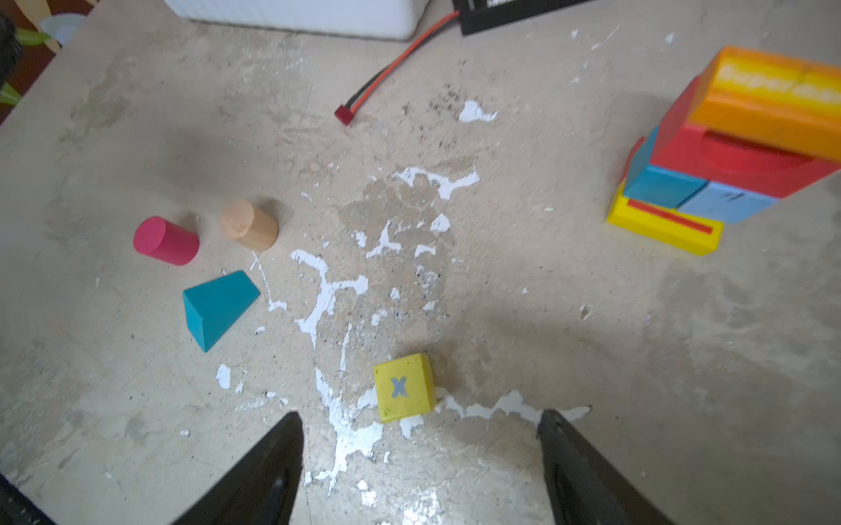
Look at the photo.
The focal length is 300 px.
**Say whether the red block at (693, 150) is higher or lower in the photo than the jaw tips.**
higher

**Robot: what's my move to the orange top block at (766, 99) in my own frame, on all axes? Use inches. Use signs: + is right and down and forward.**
[5.5, -3.5, 2.7]

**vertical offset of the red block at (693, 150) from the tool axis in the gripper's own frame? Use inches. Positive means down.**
-2.7

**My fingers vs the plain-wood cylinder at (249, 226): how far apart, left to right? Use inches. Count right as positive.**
-4.8

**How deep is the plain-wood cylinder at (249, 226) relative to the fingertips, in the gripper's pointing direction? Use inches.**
5.7

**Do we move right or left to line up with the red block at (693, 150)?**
right

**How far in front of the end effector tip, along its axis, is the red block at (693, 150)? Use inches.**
3.5

